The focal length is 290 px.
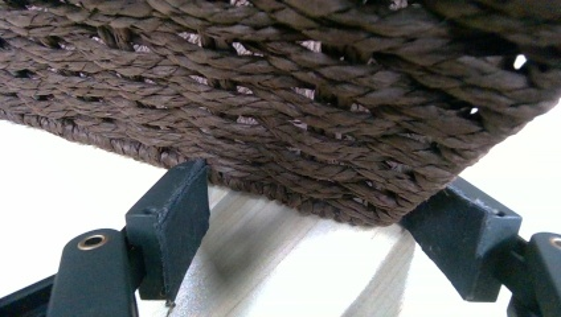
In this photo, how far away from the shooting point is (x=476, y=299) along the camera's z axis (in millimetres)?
67

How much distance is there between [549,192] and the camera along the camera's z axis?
108 millimetres

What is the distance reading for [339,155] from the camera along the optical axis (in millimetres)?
72

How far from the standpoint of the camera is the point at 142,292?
67 mm

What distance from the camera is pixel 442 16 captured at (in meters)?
0.045

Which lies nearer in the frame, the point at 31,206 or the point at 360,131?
the point at 360,131

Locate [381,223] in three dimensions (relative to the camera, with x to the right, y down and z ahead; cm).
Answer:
(3.5, 2.3, 9.8)

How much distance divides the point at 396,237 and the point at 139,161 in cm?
10.0

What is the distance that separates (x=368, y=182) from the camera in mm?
78

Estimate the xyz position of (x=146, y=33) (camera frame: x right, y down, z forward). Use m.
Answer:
(-0.030, -0.028, 0.063)

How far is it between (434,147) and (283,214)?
5.7 centimetres

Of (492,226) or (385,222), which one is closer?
(492,226)

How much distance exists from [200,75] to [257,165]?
0.098ft

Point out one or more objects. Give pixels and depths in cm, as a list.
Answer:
- basket [298, 99]: 6.5 cm

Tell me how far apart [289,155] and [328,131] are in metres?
0.016

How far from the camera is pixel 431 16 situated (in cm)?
4.6

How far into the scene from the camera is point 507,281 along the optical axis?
6.2 cm

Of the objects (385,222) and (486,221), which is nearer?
(486,221)
